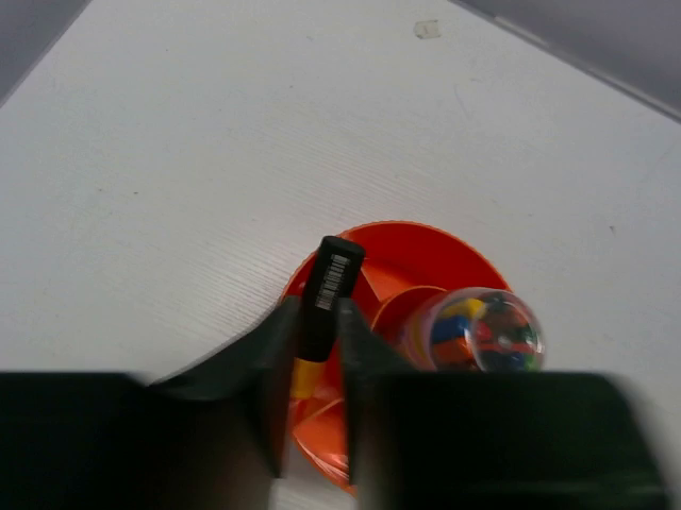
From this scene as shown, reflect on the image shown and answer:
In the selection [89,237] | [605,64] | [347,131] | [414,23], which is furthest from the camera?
[605,64]

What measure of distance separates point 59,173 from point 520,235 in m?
0.376

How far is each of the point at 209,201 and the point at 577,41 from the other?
0.433m

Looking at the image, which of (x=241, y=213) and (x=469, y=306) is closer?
(x=469, y=306)

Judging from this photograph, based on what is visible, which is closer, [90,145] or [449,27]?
[90,145]

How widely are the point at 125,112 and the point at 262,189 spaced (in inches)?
4.89

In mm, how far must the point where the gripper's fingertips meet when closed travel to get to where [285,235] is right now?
182

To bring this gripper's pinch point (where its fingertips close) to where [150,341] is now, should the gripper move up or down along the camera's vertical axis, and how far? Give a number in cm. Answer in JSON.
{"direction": "down", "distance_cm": 4.0}

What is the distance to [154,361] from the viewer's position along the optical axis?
0.281m

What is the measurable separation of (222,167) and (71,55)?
0.152 meters

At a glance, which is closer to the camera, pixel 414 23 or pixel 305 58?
pixel 305 58

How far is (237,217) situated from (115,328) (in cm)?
11.6

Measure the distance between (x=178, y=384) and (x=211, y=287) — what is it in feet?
0.790

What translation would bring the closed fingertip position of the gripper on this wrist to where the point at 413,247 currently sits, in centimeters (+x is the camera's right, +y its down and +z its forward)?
(5.8, -2.5, 12.2)

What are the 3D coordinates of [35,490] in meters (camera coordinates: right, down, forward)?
(-0.021, 0.016, 0.029)

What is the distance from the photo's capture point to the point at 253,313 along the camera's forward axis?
30.4 centimetres

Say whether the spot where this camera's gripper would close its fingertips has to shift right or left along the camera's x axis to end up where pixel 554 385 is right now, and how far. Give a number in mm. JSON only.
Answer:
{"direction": "right", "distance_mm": 23}

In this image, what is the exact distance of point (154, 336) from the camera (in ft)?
0.937

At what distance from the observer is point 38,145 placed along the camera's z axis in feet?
1.003

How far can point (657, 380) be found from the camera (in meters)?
0.358

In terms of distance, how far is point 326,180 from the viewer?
346 mm

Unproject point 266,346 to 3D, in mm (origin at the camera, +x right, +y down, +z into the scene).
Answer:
(-15, 20, 96)

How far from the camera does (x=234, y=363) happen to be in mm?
85

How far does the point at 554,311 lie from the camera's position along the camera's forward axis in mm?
356

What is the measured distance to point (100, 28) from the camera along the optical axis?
34.4 centimetres

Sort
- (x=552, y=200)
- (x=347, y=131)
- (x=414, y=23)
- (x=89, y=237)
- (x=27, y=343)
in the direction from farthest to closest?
(x=414, y=23) → (x=552, y=200) → (x=347, y=131) → (x=89, y=237) → (x=27, y=343)

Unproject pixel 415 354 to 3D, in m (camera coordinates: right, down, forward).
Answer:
(0.036, 0.041, 0.180)
